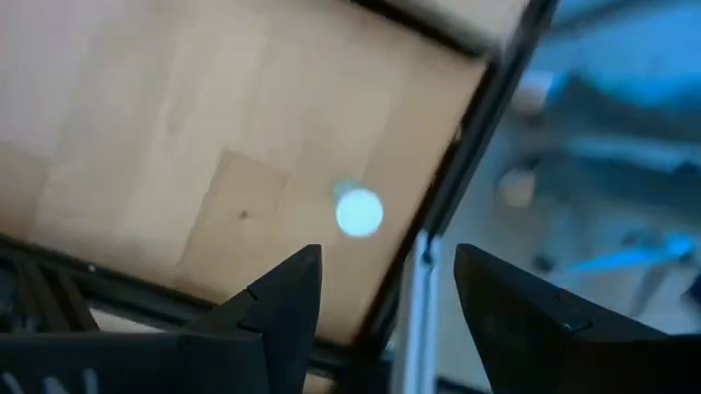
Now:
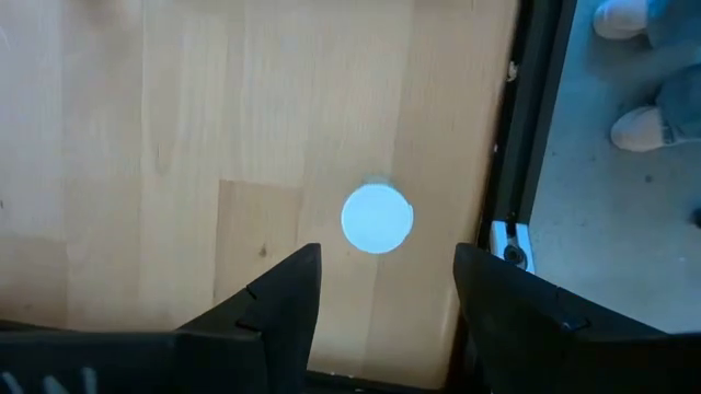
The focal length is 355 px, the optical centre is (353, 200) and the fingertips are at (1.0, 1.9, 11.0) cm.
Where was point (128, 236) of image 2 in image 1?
[121, 173]
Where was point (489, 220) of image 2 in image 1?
[417, 228]
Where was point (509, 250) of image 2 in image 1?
[426, 254]
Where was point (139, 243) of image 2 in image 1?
[131, 181]
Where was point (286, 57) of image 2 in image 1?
[307, 71]
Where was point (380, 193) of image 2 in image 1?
[351, 192]
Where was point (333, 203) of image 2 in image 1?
[311, 190]
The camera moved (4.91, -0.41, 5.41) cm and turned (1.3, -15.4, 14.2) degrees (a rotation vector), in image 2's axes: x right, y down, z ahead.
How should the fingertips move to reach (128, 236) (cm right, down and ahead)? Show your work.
Same point in image 1: (121, 173)
Lens distortion: small
Corrected for the turn = (121, 173) rotated by (-1.3, 15.4, -14.2) degrees = (240, 224)
Parallax in x = 240 - 128 = 112 px
Pixels from centre = 240 - 353 = -113 px
Depth = (focal length * move right - pixels from centre * move ahead) / parallax = (355 * 4.91 - (-113) * 5.41) / 112 = (1743.05 - (-611.33)) / 112 = 2354.38 / 112 = 21.0 cm
Right of the camera: about -13.5 cm
Down from the camera: about 2.2 cm
From the fingertips = (right, down, depth) - fingertips = (-13.5, 2.2, 21.0) - (1.0, 1.9, 11.0) = (-14.5, 0.3, 10.0) cm
Between the fingers? no
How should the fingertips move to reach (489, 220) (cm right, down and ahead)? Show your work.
Same point in image 1: (417, 228)
Lens distortion: small
Corrected for the turn = (417, 228) rotated by (-1.3, 15.4, -14.2) degrees = (529, 208)
Parallax in x = 529 - 489 = 40 px
Pixels from centre = 529 - 353 = 176 px
Depth = (focal length * move right - pixels from centre * move ahead) / parallax = (355 * 4.91 - 176 * 5.41) / 40 = (1743.05 - 952.16) / 40 = 790.89 / 40 = 19.8 cm
Right of the camera = (x - centre x) * depth / focal length = (489 - 353) * 19.8 / 355 = 7.6 cm
Down from the camera = (y - centre y) * depth / focal length = (220 - 200) * 19.8 / 355 = 1.1 cm
From the fingertips = (right, down, depth) - fingertips = (7.6, 1.1, 19.8) - (1.0, 1.9, 11.0) = (6.6, -0.8, 8.8) cm
Between the fingers? no
